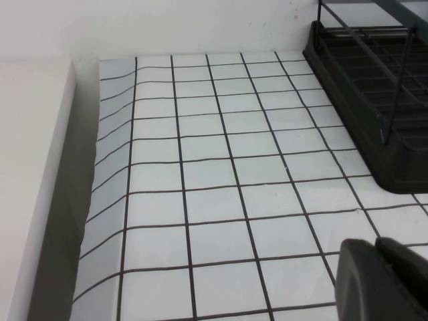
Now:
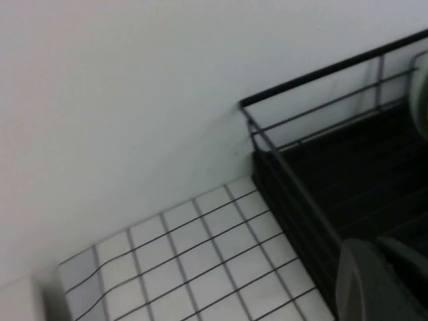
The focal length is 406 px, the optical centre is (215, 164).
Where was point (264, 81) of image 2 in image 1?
out of view
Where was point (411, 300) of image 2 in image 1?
on the gripper
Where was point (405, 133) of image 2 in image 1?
out of view
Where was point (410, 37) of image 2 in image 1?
out of view
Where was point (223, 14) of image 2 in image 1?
out of view
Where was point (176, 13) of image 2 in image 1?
out of view
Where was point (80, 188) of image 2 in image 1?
out of view
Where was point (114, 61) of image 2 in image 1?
out of view
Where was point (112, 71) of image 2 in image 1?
out of view
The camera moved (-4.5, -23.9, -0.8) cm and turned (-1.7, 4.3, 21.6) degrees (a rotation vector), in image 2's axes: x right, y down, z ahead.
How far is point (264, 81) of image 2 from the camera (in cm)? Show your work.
Match in image 1: out of view, so can't triangulate
Depth by eye ≈ 53.4 cm
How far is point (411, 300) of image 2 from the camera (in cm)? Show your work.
Match in image 1: it moves with the camera, so can't triangulate
Depth by eye ≈ 8.2 cm
